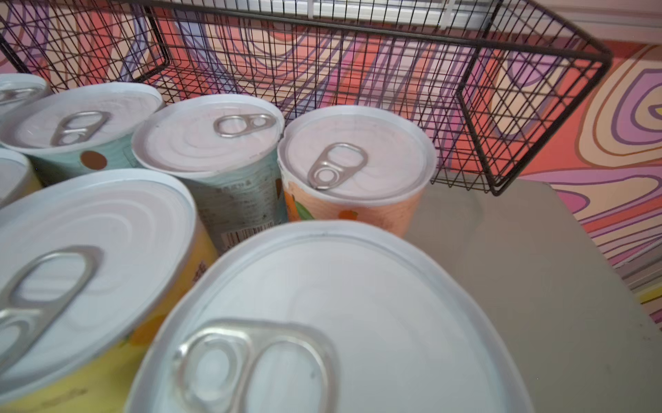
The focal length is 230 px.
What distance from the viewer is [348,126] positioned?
0.13 metres

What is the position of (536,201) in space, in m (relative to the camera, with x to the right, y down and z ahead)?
(0.167, -0.003, 0.175)

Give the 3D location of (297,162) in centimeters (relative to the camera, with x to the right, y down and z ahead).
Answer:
(-0.9, -1.9, 10.8)

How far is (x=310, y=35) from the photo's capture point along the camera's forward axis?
292mm

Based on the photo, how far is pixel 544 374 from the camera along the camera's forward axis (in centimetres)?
10.5

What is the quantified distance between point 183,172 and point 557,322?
0.19 metres

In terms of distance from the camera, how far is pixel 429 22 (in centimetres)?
22.4

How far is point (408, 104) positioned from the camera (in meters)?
0.32

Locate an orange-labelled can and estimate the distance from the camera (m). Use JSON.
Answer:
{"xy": [354, 168], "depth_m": 0.105}

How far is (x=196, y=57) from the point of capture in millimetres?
335

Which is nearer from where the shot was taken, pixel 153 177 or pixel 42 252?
pixel 42 252

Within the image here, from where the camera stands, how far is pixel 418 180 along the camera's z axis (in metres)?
0.10

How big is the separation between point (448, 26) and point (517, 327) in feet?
0.80

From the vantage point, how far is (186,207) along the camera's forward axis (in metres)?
0.09

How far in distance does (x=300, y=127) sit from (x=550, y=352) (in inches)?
6.33

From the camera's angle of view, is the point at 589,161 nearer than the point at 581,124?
No

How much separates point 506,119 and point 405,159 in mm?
304

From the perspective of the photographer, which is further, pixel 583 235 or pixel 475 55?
pixel 475 55
